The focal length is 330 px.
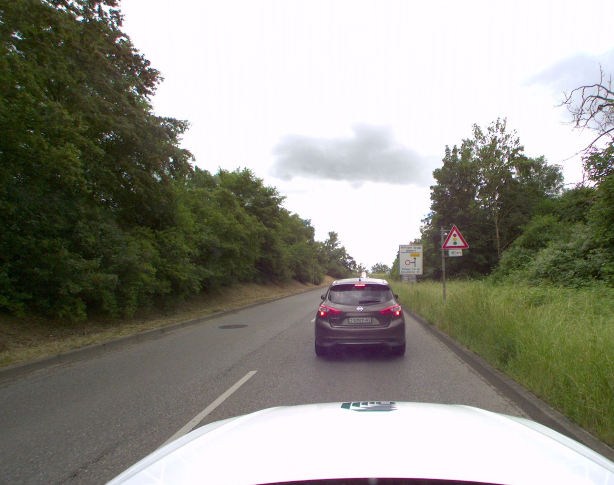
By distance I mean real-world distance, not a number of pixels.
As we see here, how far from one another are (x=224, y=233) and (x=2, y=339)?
9.37m

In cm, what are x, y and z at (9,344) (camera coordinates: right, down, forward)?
(-575, 206, 757)

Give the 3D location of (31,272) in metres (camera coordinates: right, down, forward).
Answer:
(-6.21, 0.75, 8.89)

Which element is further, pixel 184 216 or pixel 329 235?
pixel 329 235

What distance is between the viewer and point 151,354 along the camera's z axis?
7.07 m

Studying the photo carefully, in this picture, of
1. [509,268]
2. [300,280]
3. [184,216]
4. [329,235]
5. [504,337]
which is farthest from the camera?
[329,235]

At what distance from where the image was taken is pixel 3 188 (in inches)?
315

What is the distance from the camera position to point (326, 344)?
5.96 m

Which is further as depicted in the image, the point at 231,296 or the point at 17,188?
the point at 231,296

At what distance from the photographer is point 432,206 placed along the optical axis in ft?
99.5

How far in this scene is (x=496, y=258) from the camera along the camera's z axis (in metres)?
26.5

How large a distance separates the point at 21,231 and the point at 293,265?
26.0 metres

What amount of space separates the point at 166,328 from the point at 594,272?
15.3 meters

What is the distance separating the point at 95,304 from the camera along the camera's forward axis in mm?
11017

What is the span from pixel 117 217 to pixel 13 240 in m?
3.38

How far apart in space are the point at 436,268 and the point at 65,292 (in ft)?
97.9

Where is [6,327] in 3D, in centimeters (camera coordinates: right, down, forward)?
(-629, 184, 822)

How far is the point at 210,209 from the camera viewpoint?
56.2ft

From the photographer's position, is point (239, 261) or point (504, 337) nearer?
point (504, 337)

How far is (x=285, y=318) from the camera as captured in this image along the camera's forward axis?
1258cm

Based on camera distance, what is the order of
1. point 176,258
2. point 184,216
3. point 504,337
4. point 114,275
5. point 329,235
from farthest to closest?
point 329,235 > point 184,216 > point 176,258 > point 114,275 > point 504,337

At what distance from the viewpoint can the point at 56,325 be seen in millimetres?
9134

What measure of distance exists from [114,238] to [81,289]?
80.0 inches
